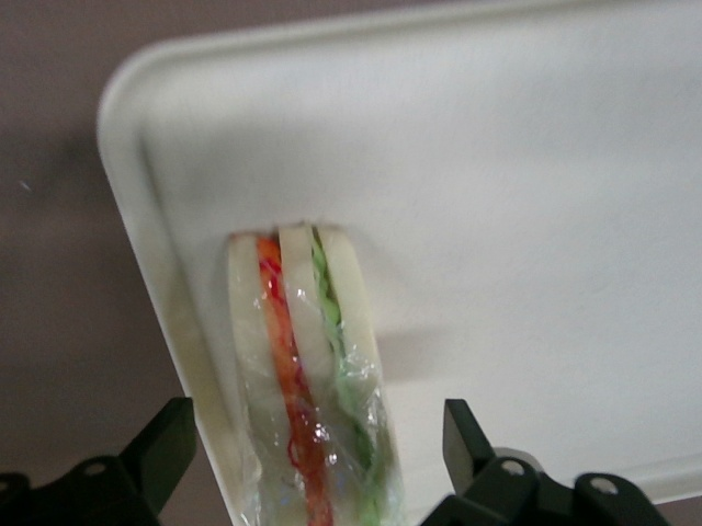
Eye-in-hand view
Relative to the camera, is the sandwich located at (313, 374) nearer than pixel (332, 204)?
yes
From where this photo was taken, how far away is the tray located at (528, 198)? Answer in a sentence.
I'd estimate 18.0 cm.
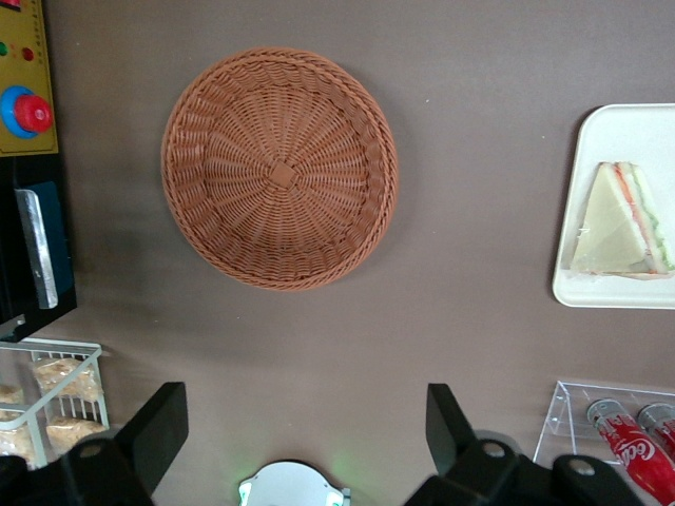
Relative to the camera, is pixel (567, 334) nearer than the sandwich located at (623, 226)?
no
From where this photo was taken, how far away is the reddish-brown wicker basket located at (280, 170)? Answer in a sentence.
I'd estimate 53.3 cm.
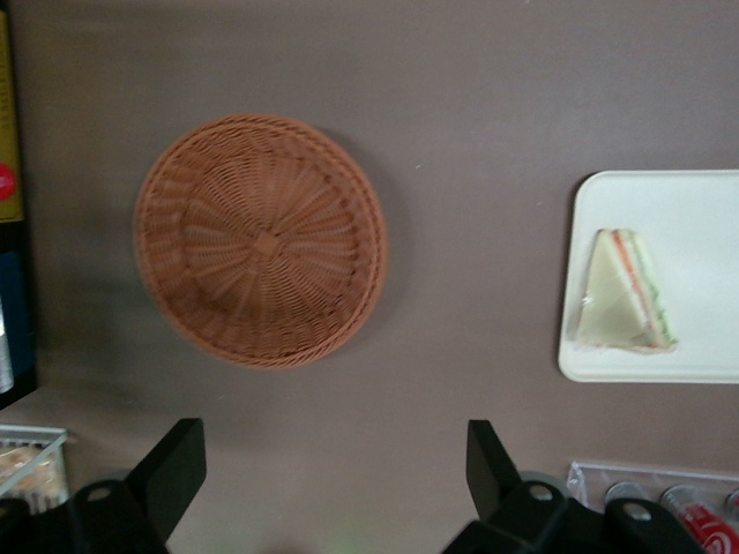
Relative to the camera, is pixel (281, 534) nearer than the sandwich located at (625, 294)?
no
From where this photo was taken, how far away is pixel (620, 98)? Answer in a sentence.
I'd estimate 49.5 cm.
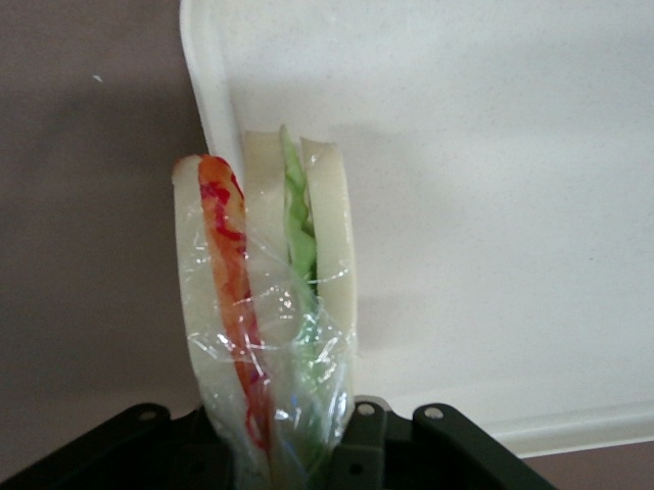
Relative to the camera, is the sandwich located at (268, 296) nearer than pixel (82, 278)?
yes
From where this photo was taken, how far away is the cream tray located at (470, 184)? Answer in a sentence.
I'd estimate 16.9 cm.
